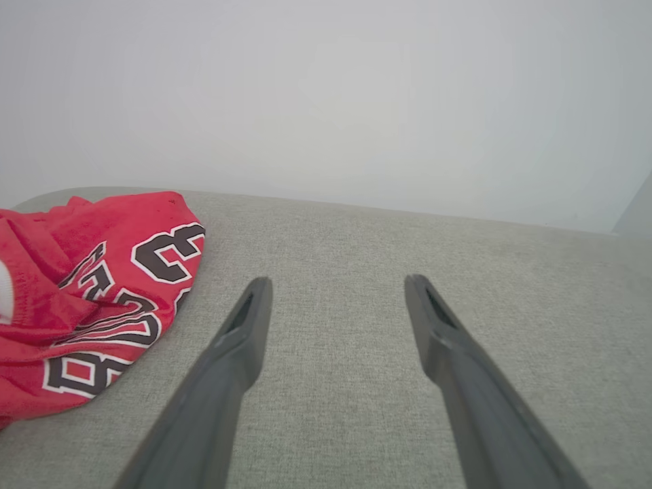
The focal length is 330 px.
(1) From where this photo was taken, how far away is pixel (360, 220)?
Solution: 15.9 in
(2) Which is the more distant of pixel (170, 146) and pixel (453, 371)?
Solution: pixel (170, 146)
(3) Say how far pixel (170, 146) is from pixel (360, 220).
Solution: 14.7 in
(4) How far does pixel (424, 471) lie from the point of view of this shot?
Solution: 7.3 in
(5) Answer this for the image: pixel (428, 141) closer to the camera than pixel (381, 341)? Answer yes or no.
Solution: no
